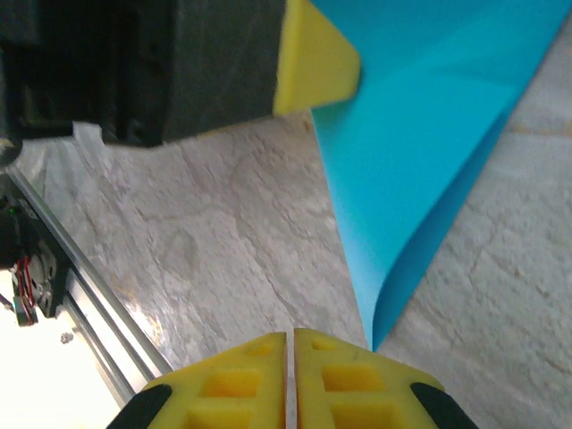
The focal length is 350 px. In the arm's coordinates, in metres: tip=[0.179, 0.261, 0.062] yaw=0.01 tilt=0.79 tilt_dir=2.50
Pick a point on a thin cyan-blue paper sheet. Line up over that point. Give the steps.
Thin cyan-blue paper sheet: pixel (450, 66)
Going straight down, the gripper lands at: (362, 312)
Gap right in the picture ≈ 0.031 m
Gap up in the picture ≈ 0.082 m
Picture right, in the arm's axes = (cos(yaw), sin(yaw)) = (cos(0.01), sin(0.01)) = (1.000, 0.010)
Picture up, in the arm's axes = (-sin(yaw), cos(yaw)) = (-0.010, 1.000)
Move = gap right · picture right + gap up · picture up = 0.031 · (1.000, 0.010) + 0.082 · (-0.010, 1.000) = (0.030, 0.082) m
Target = tip + move = (0.179, 0.261) + (0.030, 0.082) = (0.209, 0.343) m
Distance to move = √(0.030² + 0.082²) = 0.087 m
Lined up to begin with (within 0.02 m)? 0.087 ≥ 0.02, so no
